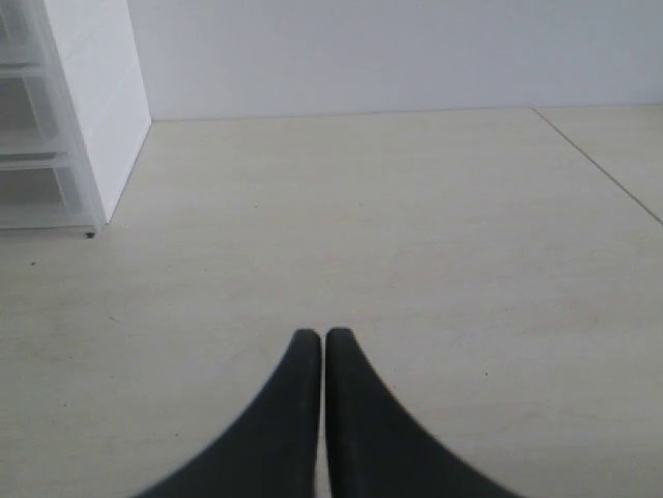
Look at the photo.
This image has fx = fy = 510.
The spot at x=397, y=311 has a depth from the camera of 38 centimetres.
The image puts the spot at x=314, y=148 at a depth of 60 centimetres.
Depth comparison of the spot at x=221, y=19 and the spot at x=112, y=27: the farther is the spot at x=221, y=19.
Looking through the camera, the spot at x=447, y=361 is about 34 centimetres away.
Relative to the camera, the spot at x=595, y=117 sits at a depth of 68 centimetres.
